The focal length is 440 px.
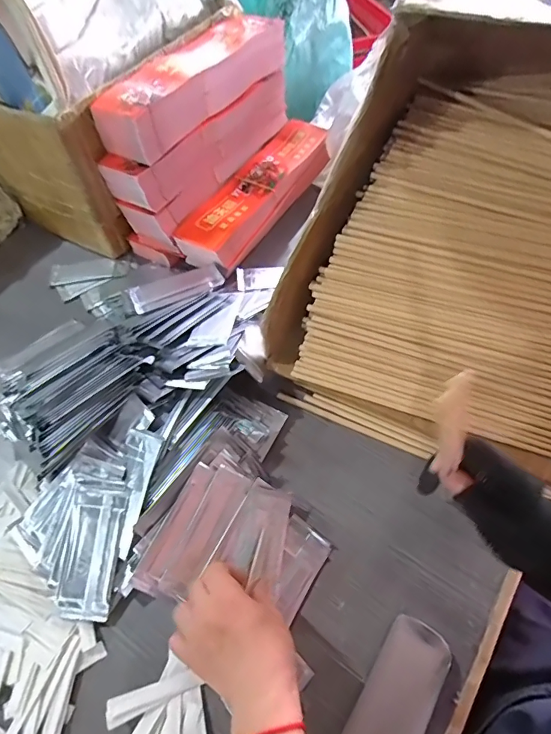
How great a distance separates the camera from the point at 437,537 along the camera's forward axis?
1.467ft

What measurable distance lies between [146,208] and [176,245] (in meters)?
0.066

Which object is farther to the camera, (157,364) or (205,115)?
(205,115)

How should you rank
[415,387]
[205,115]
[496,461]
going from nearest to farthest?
1. [496,461]
2. [415,387]
3. [205,115]

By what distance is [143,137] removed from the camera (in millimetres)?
552

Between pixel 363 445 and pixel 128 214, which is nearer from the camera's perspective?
pixel 363 445

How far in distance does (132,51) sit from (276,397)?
1.728ft

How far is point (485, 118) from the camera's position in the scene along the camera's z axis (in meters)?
0.567

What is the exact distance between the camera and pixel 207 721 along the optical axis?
37.0 cm

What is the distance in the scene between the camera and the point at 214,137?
655 mm

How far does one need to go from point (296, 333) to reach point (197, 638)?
329 mm

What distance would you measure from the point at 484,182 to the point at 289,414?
1.186 ft

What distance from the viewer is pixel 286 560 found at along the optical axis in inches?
17.07

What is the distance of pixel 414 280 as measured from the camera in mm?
503

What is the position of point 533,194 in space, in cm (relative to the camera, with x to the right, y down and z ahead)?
(29.9, -19.9, 50.8)

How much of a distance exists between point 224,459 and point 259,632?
0.541 ft

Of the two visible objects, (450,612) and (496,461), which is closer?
(496,461)

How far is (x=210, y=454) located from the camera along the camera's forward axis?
0.440 meters

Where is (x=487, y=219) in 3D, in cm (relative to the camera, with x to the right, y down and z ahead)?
(24.4, -16.9, 50.6)

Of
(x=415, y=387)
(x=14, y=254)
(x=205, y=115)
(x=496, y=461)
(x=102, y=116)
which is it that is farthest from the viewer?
(x=14, y=254)

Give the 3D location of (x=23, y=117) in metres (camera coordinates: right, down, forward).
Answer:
(-0.301, -0.298, 0.547)

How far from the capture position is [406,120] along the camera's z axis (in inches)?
22.67

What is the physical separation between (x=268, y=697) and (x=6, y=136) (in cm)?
69.0
